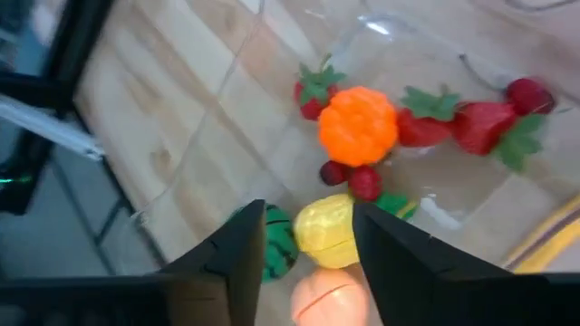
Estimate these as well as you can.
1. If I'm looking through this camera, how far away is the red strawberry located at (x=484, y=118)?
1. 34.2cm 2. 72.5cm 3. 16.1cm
3. 16.1cm
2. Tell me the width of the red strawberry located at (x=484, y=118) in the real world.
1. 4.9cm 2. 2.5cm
2. 2.5cm
